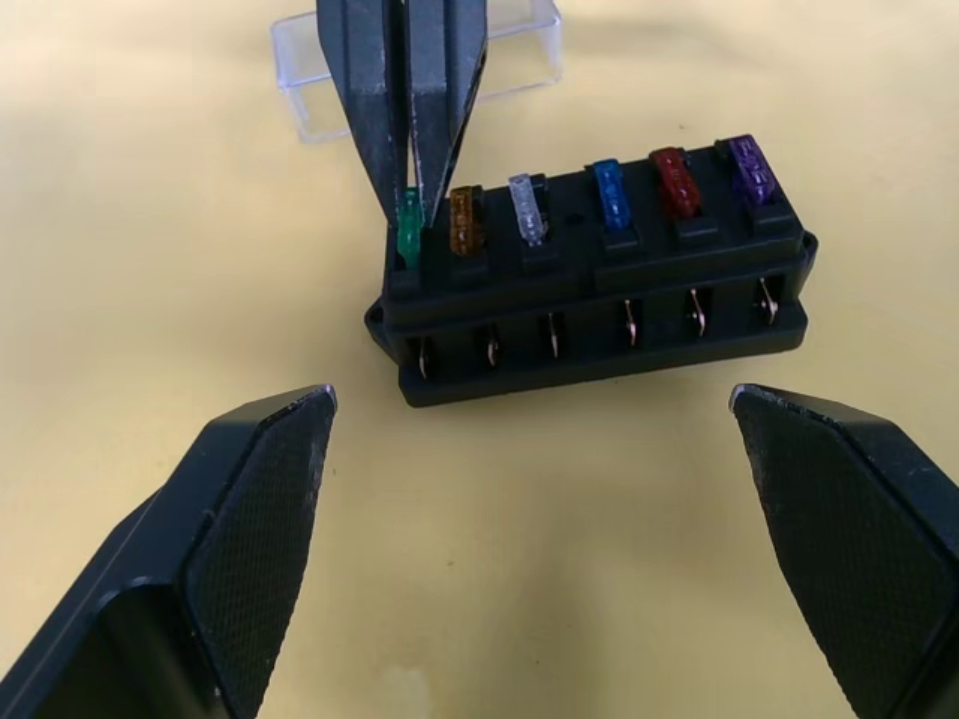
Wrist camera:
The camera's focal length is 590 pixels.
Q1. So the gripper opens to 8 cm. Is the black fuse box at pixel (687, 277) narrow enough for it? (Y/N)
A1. Y.

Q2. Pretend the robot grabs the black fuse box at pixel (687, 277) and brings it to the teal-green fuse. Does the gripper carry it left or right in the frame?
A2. left

